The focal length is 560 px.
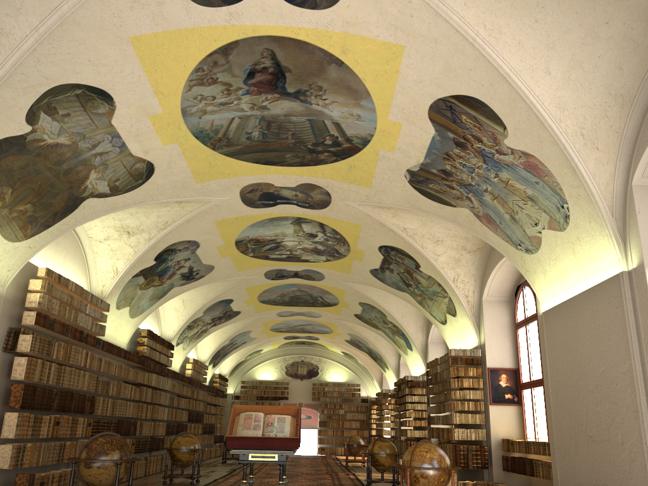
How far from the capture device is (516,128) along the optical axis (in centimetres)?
905

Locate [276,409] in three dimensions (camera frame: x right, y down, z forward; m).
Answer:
(-0.87, 2.83, 10.27)

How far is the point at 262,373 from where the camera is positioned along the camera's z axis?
133ft

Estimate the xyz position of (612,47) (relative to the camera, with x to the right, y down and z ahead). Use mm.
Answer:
(3941, -2831, 7672)

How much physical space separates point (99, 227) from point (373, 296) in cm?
1151

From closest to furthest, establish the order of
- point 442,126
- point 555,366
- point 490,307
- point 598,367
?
1. point 598,367
2. point 442,126
3. point 555,366
4. point 490,307

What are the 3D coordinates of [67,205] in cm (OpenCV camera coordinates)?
(-538, -101, 1177)

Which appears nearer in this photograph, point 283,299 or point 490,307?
point 490,307

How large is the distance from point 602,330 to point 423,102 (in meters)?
4.83

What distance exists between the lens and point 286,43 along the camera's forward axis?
906cm

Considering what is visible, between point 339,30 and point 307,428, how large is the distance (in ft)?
122

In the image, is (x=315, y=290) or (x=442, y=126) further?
(x=315, y=290)

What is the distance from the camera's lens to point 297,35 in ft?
29.0

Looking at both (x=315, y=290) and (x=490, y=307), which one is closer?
(x=490, y=307)

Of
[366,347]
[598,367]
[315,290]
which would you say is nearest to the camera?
[598,367]

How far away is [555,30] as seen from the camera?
7615 mm

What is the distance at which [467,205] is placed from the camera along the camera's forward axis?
39.5 feet

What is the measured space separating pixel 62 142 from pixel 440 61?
6.76 meters

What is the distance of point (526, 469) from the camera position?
13151 mm

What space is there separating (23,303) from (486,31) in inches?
428

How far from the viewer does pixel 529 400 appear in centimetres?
1463

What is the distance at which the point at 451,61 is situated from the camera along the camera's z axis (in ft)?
28.0

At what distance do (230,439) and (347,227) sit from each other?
8304 mm
